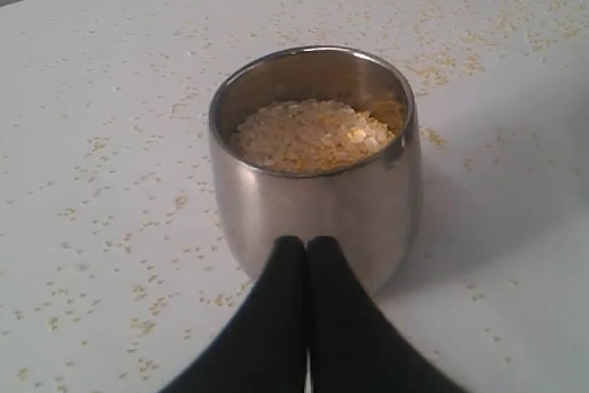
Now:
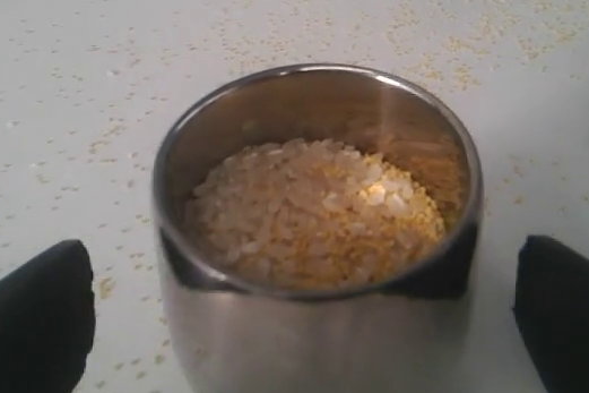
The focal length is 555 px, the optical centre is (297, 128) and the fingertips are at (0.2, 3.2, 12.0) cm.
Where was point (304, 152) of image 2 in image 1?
[314, 107]
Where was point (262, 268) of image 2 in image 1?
[275, 170]
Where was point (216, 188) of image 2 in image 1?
[252, 126]
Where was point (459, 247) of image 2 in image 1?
[393, 146]
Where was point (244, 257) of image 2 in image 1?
[264, 166]
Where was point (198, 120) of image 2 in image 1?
[241, 80]
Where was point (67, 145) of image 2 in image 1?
[155, 106]
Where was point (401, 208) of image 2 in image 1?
[374, 146]
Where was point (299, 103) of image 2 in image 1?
[312, 73]
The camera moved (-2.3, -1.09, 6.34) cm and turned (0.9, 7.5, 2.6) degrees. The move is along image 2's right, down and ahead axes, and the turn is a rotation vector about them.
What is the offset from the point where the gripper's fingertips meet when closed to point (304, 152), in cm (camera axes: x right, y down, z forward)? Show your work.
In image 1: (314, 107)
Lens distortion: small
With the camera's turn undone = (314, 107) rotated by (-0.9, -7.5, -2.6) degrees = (240, 117)
Shift in x = 240 − 304 = -64 px
Pixels from centre = 240 − 297 = -57 px
Depth = (focal length × move right − pixels from centre × move ahead) / shift = (555 × (-2.3) − (-57) × 6.34) / (-64) = (-1276.5 − (-361.38)) / (-64) = -915.12 / (-64) = 14.3 cm
Right of the camera = (x − centre x) × depth / focal length = (304 − 297) × 14.3 / 555 = 0.2 cm
Down from the camera = (y − centre y) × depth / focal length = (152 − 128) × 14.3 / 555 = 0.6 cm
Offset = (right, down, depth) − fingertips = (0.2, 0.6, 14.3) − (0.2, 3.2, 12.0) = (0.0, -2.6, 2.3) cm
Would the fingertips close on that exact spot? no
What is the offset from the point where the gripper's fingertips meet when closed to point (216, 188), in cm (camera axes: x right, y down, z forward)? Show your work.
In image 1: (252, 126)
Lens distortion: small
With the camera's turn undone = (252, 126) rotated by (-0.9, -7.5, -2.6) degrees = (178, 139)
Shift in y = 139 − 188 = -49 px
Pixels from centre = 139 − 128 = 11 px
Depth = (focal length × move down − pixels from centre × move ahead) / shift = (555 × (-1.09) − 11 × 6.34) / (-49) = (-604.95 − 69.74) / (-49) = -674.69 / (-49) = 13.8 cm
Right of the camera = (x − centre x) × depth / focal length = (216 − 297) × 13.8 / 555 = -2.0 cm
Down from the camera = (y − centre y) × depth / focal length = (188 − 128) × 13.8 / 555 = 1.5 cm
Offset = (right, down, depth) − fingertips = (-2.0, 1.5, 13.8) − (0.2, 3.2, 12.0) = (-2.2, -1.7, 1.8) cm
Would the fingertips close on that exact spot? no
